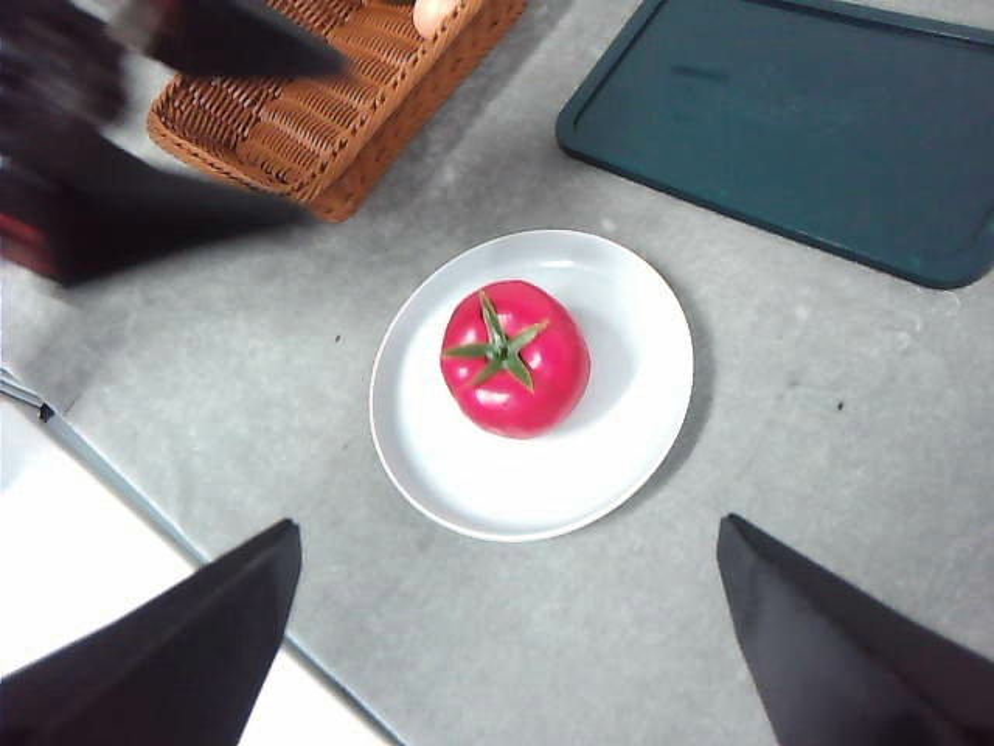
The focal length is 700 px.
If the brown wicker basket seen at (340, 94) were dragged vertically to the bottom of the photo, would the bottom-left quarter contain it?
yes
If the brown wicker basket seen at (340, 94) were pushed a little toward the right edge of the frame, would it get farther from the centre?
no
